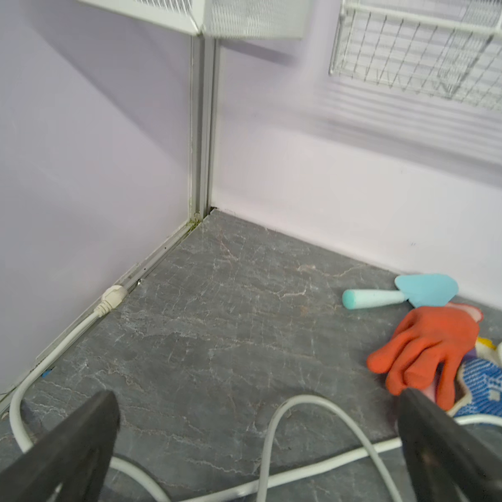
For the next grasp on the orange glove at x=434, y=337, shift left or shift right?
Right.
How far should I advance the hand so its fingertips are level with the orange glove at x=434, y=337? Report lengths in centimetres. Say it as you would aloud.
Eighteen centimetres.
